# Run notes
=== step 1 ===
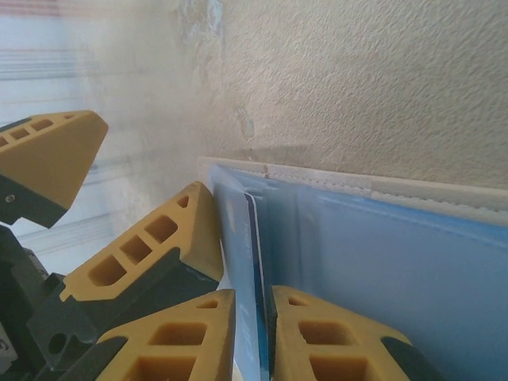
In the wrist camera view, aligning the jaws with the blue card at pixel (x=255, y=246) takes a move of 0.0 cm to the right and 0.3 cm up.
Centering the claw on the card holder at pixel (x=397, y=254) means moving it 3.2 cm to the right and 2.8 cm up.
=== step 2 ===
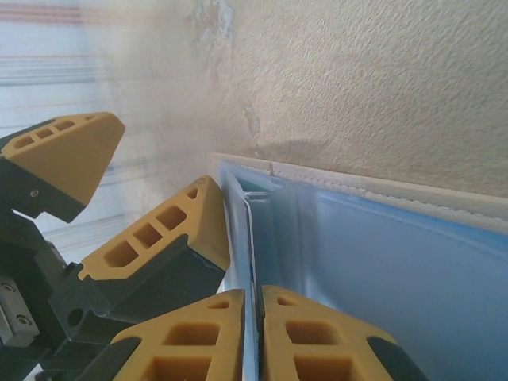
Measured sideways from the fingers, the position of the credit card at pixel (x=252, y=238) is 0.1 cm to the left.
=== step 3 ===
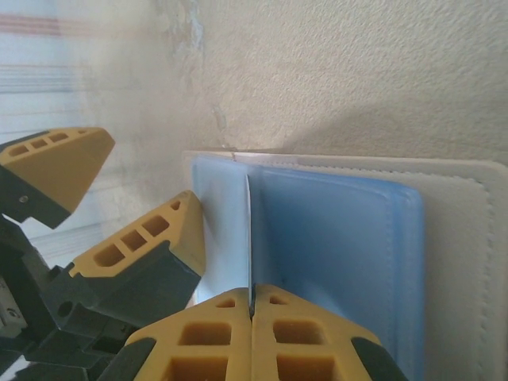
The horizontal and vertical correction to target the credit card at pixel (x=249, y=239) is 0.2 cm to the left and 0.3 cm up.
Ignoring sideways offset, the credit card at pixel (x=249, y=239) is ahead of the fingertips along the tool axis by 2.7 cm.
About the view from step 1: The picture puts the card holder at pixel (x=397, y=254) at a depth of 7.0 cm.
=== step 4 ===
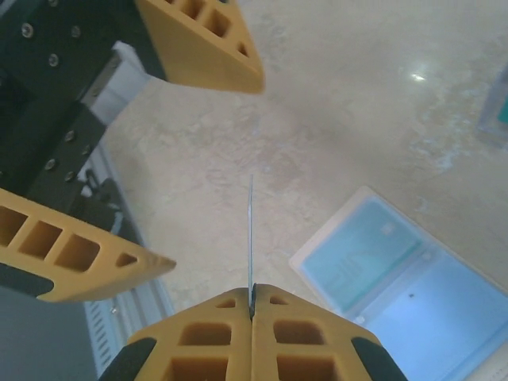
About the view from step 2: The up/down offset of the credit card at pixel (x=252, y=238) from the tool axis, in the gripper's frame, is 0.5 cm up.
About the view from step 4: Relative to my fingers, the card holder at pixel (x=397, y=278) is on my right.
